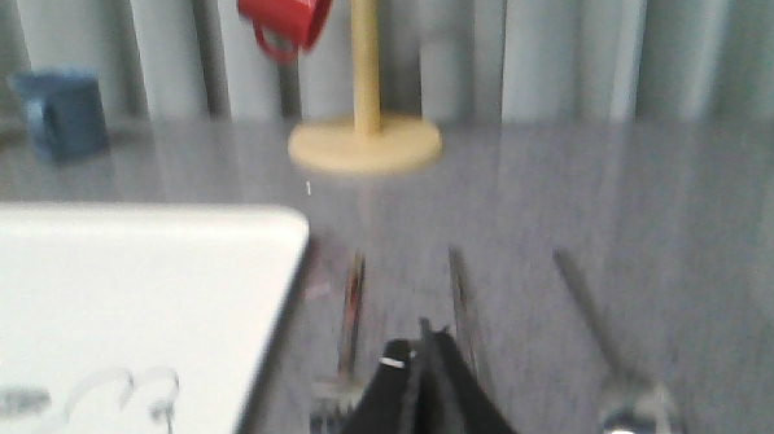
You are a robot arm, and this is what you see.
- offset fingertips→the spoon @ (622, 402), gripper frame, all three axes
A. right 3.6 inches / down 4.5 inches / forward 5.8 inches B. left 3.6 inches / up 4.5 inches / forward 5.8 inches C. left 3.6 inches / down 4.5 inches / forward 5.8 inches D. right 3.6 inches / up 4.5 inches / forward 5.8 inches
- A. right 3.6 inches / down 4.5 inches / forward 5.8 inches
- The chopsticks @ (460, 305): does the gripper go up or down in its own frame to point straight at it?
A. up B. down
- B. down
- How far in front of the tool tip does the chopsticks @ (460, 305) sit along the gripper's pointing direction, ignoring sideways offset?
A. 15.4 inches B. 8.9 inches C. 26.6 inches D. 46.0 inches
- B. 8.9 inches
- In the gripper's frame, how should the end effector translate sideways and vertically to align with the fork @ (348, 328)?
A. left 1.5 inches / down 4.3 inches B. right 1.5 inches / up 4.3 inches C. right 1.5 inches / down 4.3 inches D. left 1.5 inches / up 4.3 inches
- A. left 1.5 inches / down 4.3 inches
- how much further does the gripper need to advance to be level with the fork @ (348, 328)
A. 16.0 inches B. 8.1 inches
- B. 8.1 inches
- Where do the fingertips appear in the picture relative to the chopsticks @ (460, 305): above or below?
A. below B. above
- A. below
